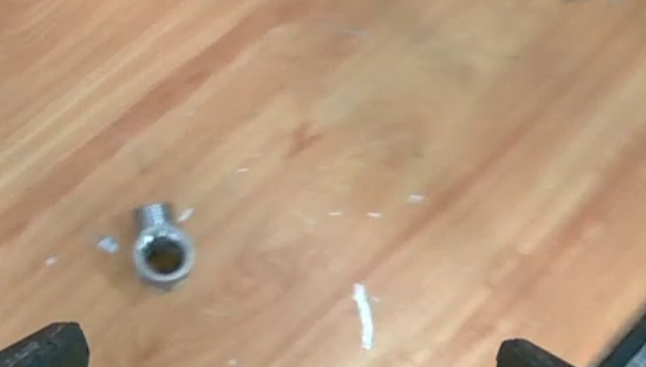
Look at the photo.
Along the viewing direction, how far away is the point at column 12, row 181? The camera's distance to the point at column 12, row 181 comes out to 0.344 m.
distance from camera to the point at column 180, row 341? In camera coordinates, the point at column 180, row 341 has a depth of 0.344 m.
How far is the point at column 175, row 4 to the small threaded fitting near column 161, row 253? The point at column 175, row 4 and the small threaded fitting near column 161, row 253 sit about 0.143 m from each other.
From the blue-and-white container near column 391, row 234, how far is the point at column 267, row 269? The camera can't see the blue-and-white container from here.
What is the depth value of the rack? There isn't a rack in this view.
